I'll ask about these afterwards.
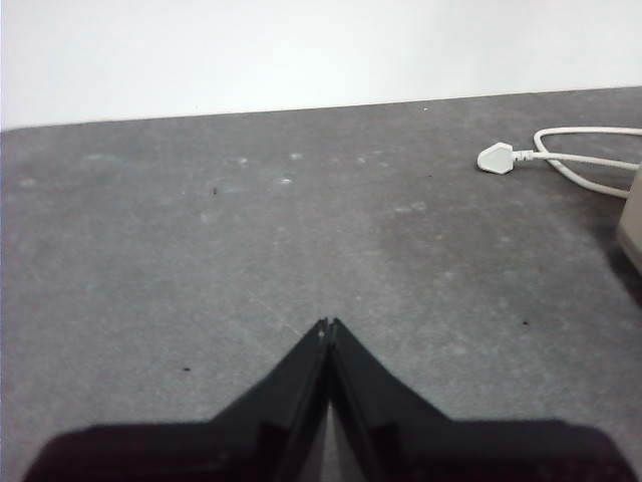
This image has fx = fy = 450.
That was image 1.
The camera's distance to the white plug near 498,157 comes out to 19.8 inches.
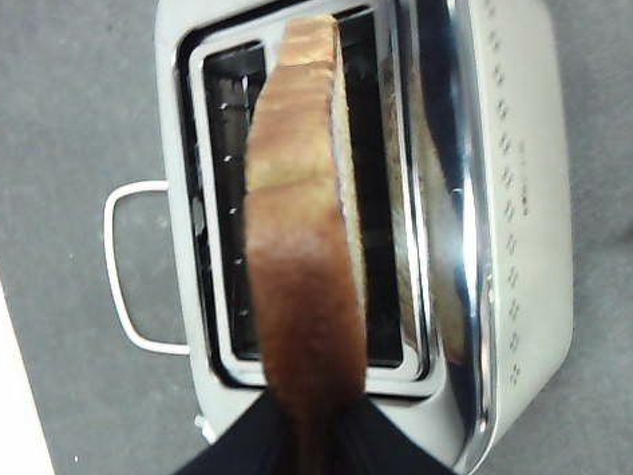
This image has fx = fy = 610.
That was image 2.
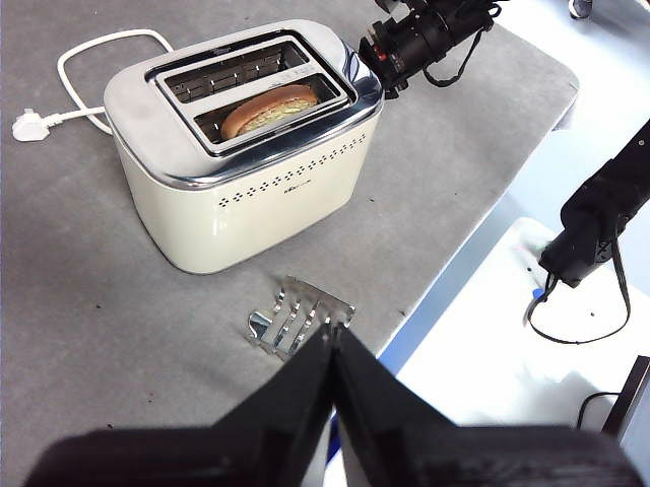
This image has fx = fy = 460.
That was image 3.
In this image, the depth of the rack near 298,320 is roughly 20.2 inches.
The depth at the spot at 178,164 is 14.3 inches.
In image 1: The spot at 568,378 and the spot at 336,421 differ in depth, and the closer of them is the spot at 336,421.
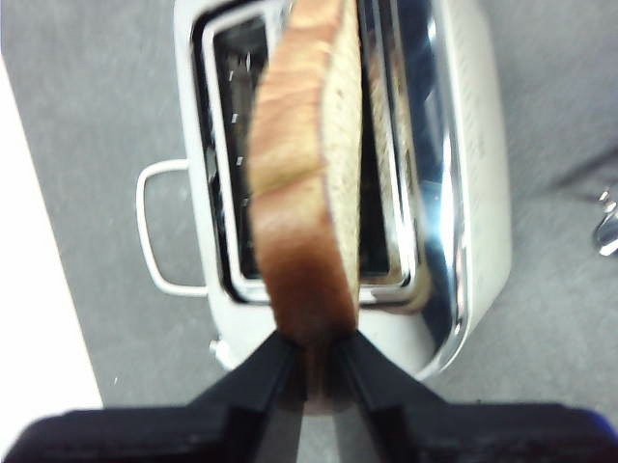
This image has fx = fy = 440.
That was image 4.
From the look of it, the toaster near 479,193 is 8.6 inches from the camera.
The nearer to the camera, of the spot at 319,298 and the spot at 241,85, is the spot at 319,298.
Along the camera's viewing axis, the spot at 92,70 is 22.5 inches out.
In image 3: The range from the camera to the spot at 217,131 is 16.0 inches.
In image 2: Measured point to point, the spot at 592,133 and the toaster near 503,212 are 6.3 inches apart.
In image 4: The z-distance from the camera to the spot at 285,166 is 3.8 inches.
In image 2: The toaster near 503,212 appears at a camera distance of 9.3 inches.
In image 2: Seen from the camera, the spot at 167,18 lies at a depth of 11.4 inches.
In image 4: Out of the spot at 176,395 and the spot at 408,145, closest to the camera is the spot at 408,145.
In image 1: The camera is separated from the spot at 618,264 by 14.1 inches.
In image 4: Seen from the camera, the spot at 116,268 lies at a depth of 23.9 inches.
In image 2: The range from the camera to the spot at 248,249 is 3.7 inches.
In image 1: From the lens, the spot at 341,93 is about 29.1 inches away.
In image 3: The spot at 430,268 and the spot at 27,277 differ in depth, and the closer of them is the spot at 27,277.
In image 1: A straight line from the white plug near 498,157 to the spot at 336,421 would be 17.7 inches long.
